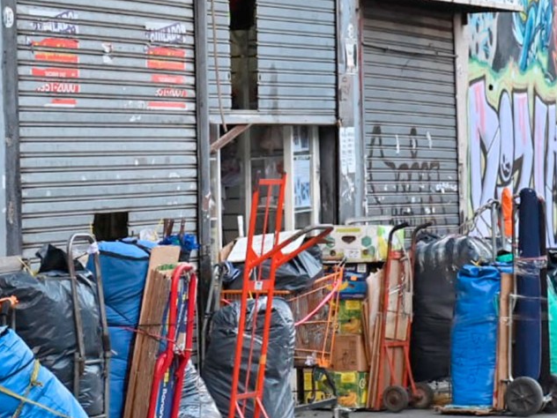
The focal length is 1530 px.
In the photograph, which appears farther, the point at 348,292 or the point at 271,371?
the point at 348,292

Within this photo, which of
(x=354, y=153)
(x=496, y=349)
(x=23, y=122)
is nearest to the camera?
(x=23, y=122)

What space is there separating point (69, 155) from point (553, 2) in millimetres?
9767

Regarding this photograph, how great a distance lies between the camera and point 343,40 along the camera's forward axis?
45.4 feet

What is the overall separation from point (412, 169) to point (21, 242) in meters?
6.37

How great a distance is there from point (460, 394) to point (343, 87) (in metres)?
3.21

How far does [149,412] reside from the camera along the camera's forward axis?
28.7ft

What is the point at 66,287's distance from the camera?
837 cm

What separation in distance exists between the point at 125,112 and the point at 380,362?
302 centimetres

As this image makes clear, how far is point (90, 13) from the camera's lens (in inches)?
414

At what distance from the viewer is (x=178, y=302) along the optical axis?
28.7ft

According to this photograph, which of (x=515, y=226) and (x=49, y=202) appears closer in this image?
(x=49, y=202)

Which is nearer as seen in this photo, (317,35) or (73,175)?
(73,175)

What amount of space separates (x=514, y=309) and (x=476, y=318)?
295 mm

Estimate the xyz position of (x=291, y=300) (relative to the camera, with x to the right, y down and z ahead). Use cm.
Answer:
(9, 65, 1096)

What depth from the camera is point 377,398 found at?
12.3m

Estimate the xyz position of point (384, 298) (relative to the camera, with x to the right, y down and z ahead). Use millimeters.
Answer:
(829, 700, 12058)

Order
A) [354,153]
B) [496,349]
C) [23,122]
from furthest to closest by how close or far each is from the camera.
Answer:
[354,153] > [496,349] > [23,122]

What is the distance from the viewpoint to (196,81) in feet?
38.3

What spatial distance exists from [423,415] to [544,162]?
6.92 m

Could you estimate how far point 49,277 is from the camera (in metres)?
8.43

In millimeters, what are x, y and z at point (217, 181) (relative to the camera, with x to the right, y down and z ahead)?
(-497, -225, 12437)

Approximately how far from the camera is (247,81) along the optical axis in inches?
503
